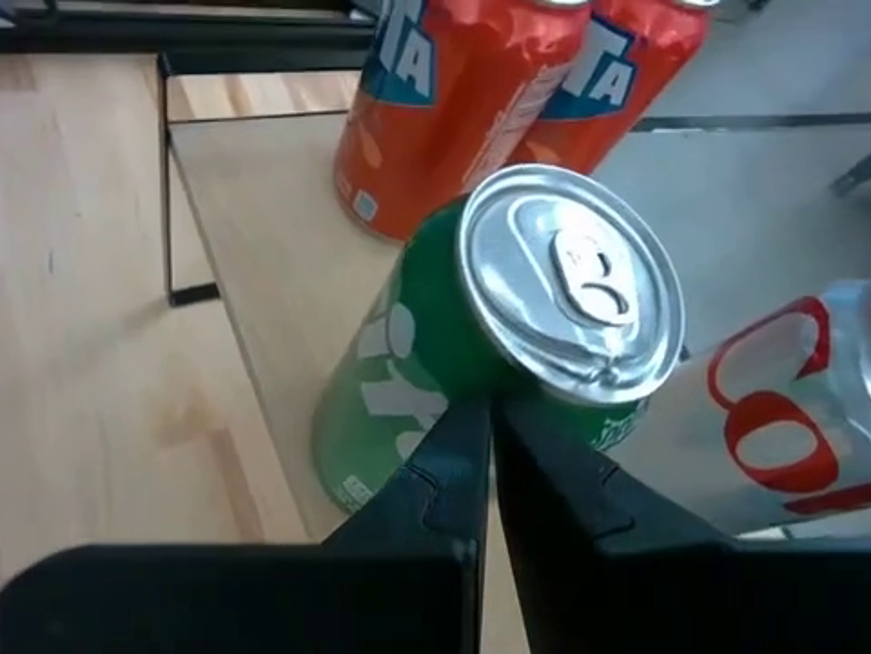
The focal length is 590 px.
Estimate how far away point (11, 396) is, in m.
0.30
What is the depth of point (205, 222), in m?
0.23
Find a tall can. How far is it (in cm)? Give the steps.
Pixel: (846, 409)
Endpoints: (770, 315), (853, 509)
Size in pixels = √((853 - 770)² + (509 - 315)²) = 211 px
Actual size ≈ 5.9 cm
Distance = focal length × actual size / size in pixels = 590 × 5.9 / 211 = 16.5 cm
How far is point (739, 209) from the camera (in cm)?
215.5
